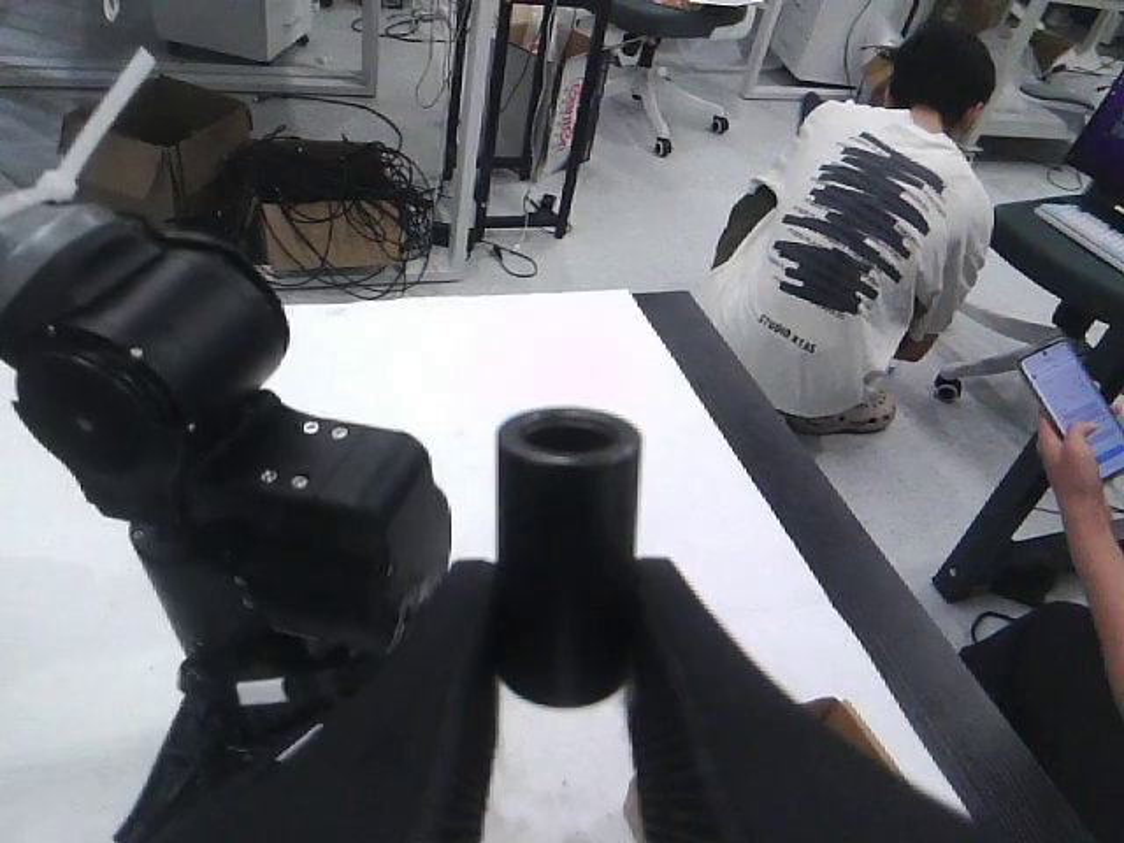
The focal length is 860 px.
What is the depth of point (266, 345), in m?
0.288
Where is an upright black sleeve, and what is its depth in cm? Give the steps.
Location: (566, 529)
Endpoints: (561, 707), (570, 408)
Span in the image = sqrt((570 - 561)^2 + (707 - 408)^2) = 299 px
Physical span: about 3.7 cm
Distance = focal length * physical span / span in the image = 860 * 3.7 / 299 = 10.6 cm
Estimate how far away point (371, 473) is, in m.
0.279
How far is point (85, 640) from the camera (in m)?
0.527
